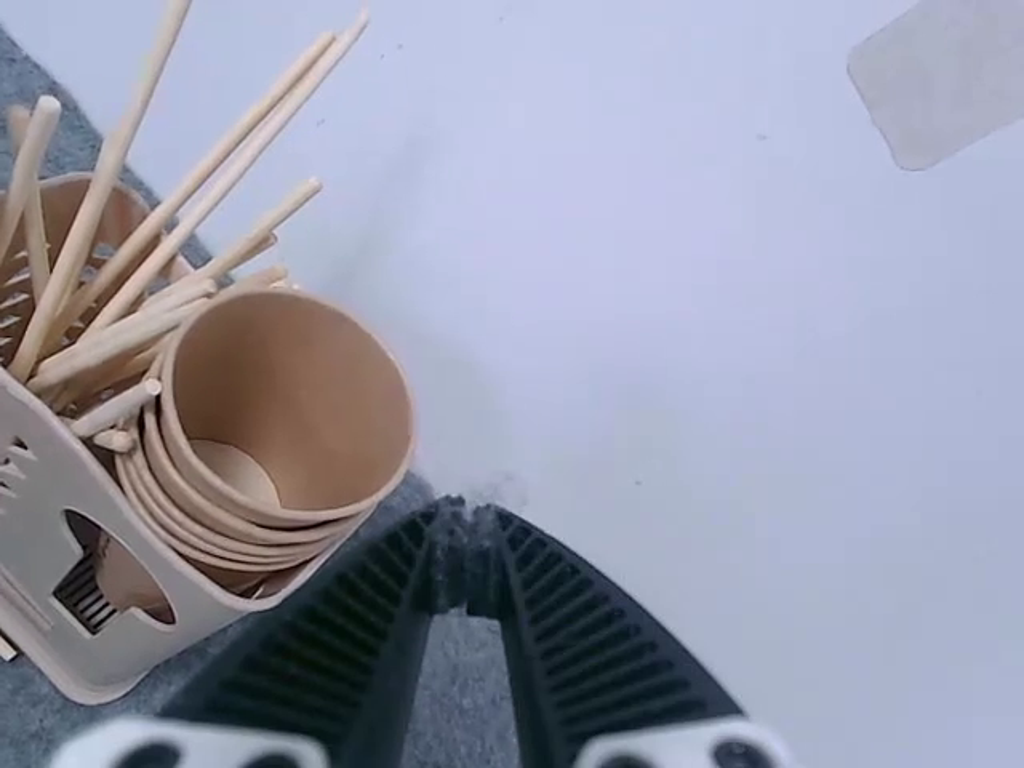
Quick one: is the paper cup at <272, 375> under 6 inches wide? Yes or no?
yes
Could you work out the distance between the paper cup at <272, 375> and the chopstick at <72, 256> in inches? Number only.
2.9
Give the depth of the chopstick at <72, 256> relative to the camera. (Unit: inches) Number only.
9.4
